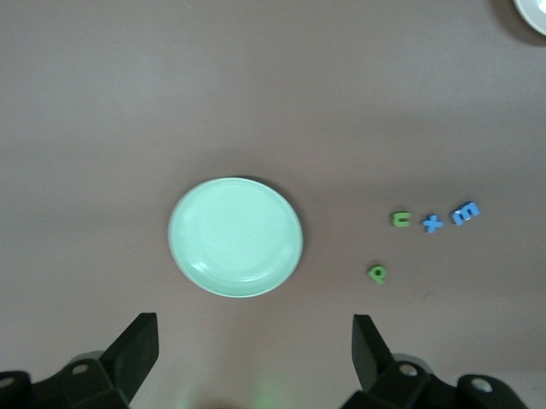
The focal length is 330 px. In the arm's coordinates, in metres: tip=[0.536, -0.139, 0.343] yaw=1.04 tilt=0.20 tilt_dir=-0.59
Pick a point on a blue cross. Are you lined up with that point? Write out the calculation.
Blue cross: at (431, 223)
Going straight down, the gripper lands at: (271, 183)
Gap right in the picture ≈ 0.246 m
Gap up in the picture ≈ -0.064 m
Picture right, in the arm's axes = (cos(yaw), sin(yaw)) = (cos(1.04), sin(1.04)) = (0.506, 0.862)
Picture up, in the arm's axes = (-sin(yaw), cos(yaw)) = (-0.862, 0.506)
Move = gap right * picture right + gap up * picture up = 0.246 * (0.506, 0.862) + (-0.064) * (-0.862, 0.506) = (0.180, 0.180) m
Goal = tip + move = (0.536, -0.139) + (0.180, 0.180) = (0.716, 0.041) m
Distance to move = sqrt(0.180^2 + 0.180^2) = 0.255 m
Lined up (within 0.02 m)? 0.255 >= 0.02, so no
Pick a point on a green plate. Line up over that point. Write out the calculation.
Green plate: at (235, 236)
Going straight down, the gripper lands at: (271, 183)
Gap right in the picture ≈ -0.058 m
Gap up in the picture ≈ -0.083 m
Picture right, in the arm's axes = (cos(yaw), sin(yaw)) = (cos(1.04), sin(1.04)) = (0.506, 0.862)
Picture up, in the arm's axes = (-sin(yaw), cos(yaw)) = (-0.862, 0.506)
Move = gap right * picture right + gap up * picture up = -0.058 * (0.506, 0.862) + (-0.083) * (-0.862, 0.506) = (0.042, -0.092) m
Goal = tip + move = (0.536, -0.139) + (0.042, -0.092) = (0.578, -0.231) m
Distance to move = sqrt(0.042^2 + (-0.092)^2) = 0.101 m
Lined up before the move (within 0.02 m)? 0.101 >= 0.02, so no
